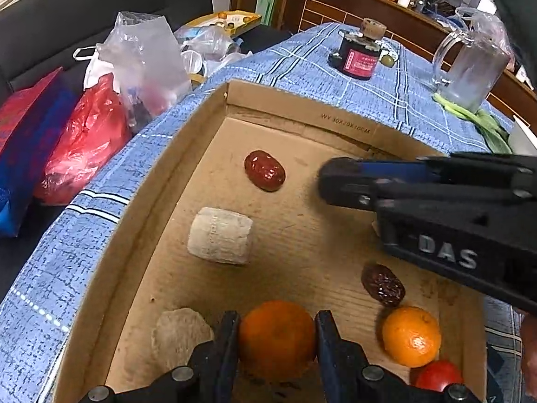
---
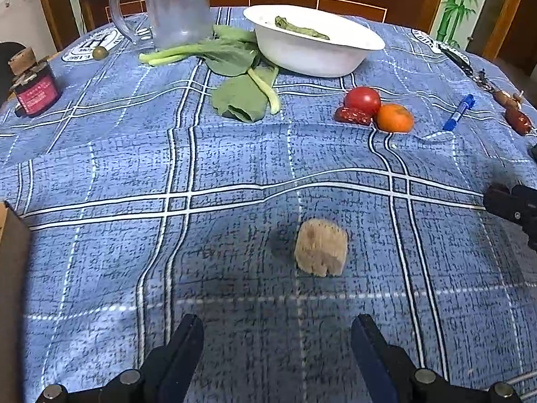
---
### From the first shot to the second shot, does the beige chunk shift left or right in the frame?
Right

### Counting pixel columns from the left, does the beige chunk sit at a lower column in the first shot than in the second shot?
Yes

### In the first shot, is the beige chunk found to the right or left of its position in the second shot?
Left

